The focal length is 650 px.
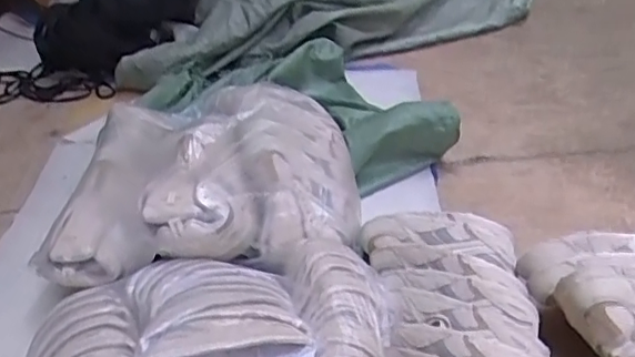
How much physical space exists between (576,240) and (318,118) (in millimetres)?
461

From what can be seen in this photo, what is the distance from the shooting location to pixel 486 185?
3.852ft

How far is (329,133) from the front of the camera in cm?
106.5

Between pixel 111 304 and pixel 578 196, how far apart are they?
782mm

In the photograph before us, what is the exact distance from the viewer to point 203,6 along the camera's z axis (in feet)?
5.419

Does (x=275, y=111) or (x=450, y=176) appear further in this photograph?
(x=450, y=176)

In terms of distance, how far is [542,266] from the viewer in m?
0.841

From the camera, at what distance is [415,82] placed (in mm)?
1517

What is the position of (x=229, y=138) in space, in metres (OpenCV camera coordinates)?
(-0.137, -0.063, 1.004)

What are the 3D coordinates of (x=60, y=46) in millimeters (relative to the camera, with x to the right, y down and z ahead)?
(-617, -319, 1557)

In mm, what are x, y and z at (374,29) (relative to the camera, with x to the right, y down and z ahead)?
(139, -363, 1574)

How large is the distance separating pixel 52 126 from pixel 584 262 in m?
1.173

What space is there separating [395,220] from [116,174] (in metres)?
0.433

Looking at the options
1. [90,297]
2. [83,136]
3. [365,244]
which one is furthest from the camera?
[83,136]

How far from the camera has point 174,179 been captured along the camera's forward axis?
2.975 feet

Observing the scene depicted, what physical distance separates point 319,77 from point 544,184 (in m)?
0.537

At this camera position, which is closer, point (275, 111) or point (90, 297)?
point (90, 297)

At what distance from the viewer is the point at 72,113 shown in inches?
59.50

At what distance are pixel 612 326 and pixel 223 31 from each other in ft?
3.464

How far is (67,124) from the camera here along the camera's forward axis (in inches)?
58.17

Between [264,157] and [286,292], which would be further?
[264,157]

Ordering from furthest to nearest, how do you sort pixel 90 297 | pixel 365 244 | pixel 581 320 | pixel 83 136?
pixel 83 136, pixel 365 244, pixel 90 297, pixel 581 320

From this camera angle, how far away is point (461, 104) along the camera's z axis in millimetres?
1419
